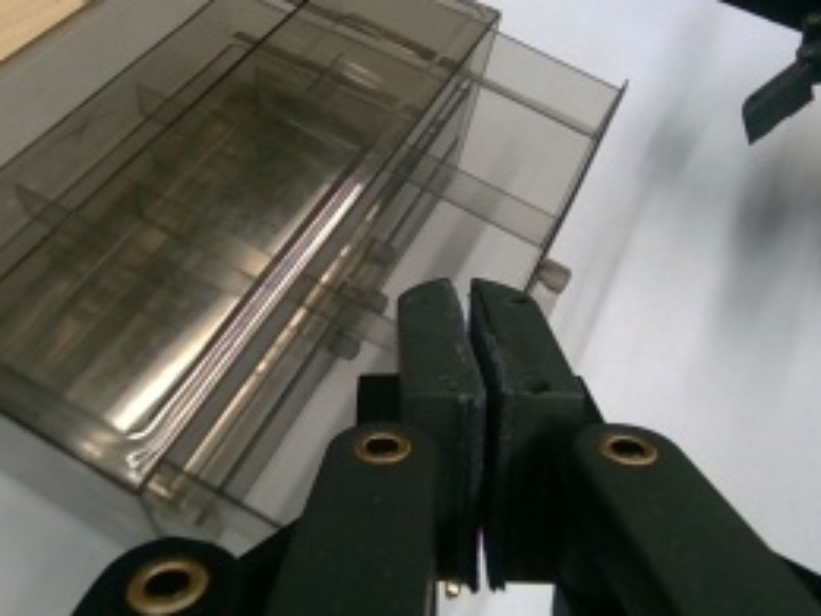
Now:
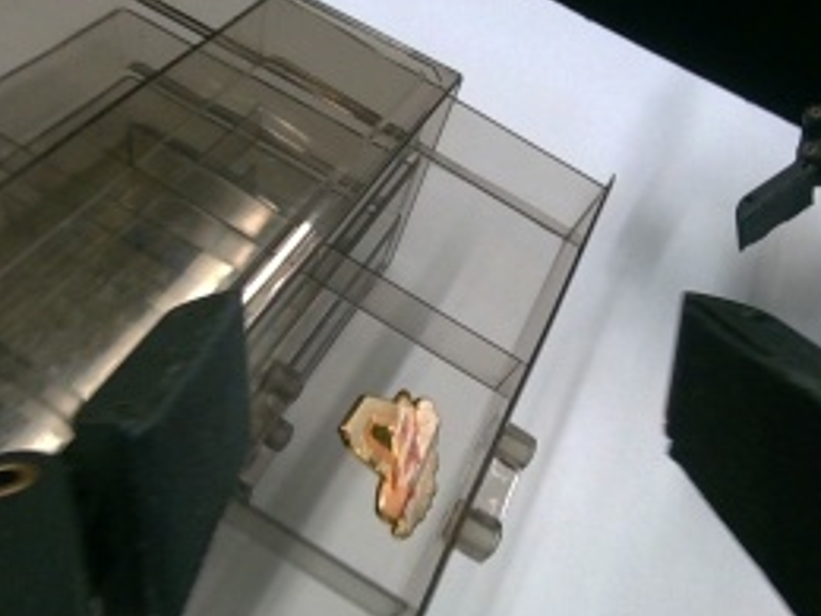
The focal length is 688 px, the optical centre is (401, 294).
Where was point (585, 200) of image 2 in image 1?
[605, 103]
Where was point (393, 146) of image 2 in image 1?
[446, 75]
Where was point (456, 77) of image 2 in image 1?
[496, 13]
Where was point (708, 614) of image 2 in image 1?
[731, 438]
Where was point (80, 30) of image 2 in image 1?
[199, 8]
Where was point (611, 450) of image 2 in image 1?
[645, 317]
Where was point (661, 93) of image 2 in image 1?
[687, 21]
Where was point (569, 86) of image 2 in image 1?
[600, 22]
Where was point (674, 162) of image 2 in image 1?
[699, 81]
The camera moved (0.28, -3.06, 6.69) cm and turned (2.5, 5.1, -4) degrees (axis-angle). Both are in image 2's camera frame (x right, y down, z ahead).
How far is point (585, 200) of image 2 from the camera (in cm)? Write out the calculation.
In image 1: (605, 103)
Lens distortion: small
With the camera's turn undone = (605, 103) rotated by (-2.5, -5.1, 4) degrees = (549, 151)
Parallax in y = 151 - 200 = -49 px
Pixels from centre = 151 - 294 = -143 px
Depth = (focal length × move down - pixels from centre × move ahead) / parallax = (688 × (-3.06) - (-143) × 6.69) / (-49) = (-2105.28 - (-956.67)) / (-49) = -1148.61 / (-49) = 23.4 cm
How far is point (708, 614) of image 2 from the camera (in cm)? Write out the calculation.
In image 1: (731, 438)
Lens distortion: small
With the camera's turn undone = (731, 438) rotated by (-2.5, -5.1, 4) degrees = (650, 484)
Parallax in y = 484 - 614 = -130 px
Pixels from centre = 484 - 294 = 190 px
Depth = (focal length × move down - pixels from centre × move ahead) / parallax = (688 × (-3.06) - 190 × 6.69) / (-130) = (-2105.28 - 1271.1) / (-130) = -3376.38 / (-130) = 26.0 cm
